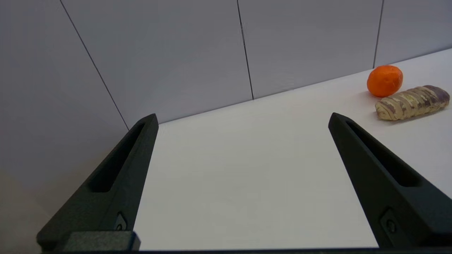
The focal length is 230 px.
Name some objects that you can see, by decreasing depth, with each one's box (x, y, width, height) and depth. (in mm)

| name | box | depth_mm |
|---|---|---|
| orange fruit | [367, 65, 36, 32] | 548 |
| brown striped taro root | [375, 85, 75, 36] | 480 |

